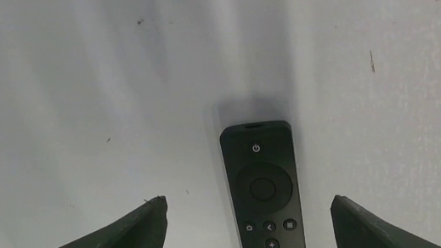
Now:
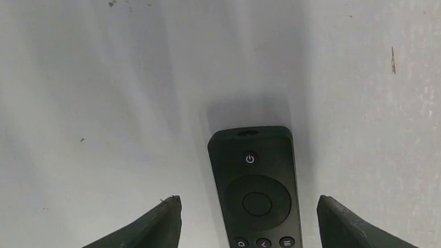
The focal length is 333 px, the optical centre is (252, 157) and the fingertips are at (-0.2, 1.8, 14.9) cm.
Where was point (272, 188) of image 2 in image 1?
[276, 174]
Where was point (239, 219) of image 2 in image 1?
[247, 204]
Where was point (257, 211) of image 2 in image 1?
[262, 195]
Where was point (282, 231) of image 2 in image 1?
[285, 214]
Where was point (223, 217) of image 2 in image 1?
[233, 203]
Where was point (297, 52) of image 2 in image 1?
[292, 57]
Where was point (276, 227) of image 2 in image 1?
[280, 210]
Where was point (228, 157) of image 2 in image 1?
[237, 147]
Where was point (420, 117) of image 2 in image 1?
[398, 109]
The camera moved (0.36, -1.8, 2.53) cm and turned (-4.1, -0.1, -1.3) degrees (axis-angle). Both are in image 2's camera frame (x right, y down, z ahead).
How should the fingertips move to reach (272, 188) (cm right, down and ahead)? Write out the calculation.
In image 1: (276, 174)
Lens distortion: small
With the camera's turn undone = (276, 174) rotated by (4.1, 0.1, 1.3) degrees = (276, 151)
Disparity in y = 151 - 188 = -37 px
Pixels from centre = 151 - 157 = -6 px
Depth = (focal length * move down - pixels from centre * move ahead) / disparity = (333 * (-1.8) - (-6) * 2.53) / (-37) = (-599.4 - (-15.18)) / (-37) = -584.22 / (-37) = 15.8 cm
Right of the camera = (x - centre x) * depth / focal length = (272 - 252) * 15.8 / 333 = 0.9 cm
Down from the camera = (y - centre y) * depth / focal length = (188 - 157) * 15.8 / 333 = 1.5 cm
From the fingertips = (right, down, depth) - fingertips = (0.9, 1.5, 15.8) - (-0.2, 1.8, 14.9) = (1.1, -0.3, 0.9) cm
Would the fingertips close on that exact spot? maybe
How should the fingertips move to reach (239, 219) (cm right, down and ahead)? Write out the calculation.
In image 1: (247, 204)
Lens distortion: small
With the camera's turn undone = (247, 204) rotated by (4.1, 0.1, 1.3) degrees = (247, 180)
Disparity in y = 180 - 219 = -39 px
Pixels from centre = 180 - 157 = 23 px
Depth = (focal length * move down - pixels from centre * move ahead) / disparity = (333 * (-1.8) - 23 * 2.53) / (-39) = (-599.4 - 58.19) / (-39) = -657.59 / (-39) = 16.9 cm
Right of the camera = (x - centre x) * depth / focal length = (239 - 252) * 16.9 / 333 = -0.7 cm
Down from the camera = (y - centre y) * depth / focal length = (219 - 157) * 16.9 / 333 = 3.1 cm
From the fingertips = (right, down, depth) - fingertips = (-0.7, 3.1, 16.9) - (-0.2, 1.8, 14.9) = (-0.5, 1.3, 2.0) cm
Would the fingertips close on that exact spot? no
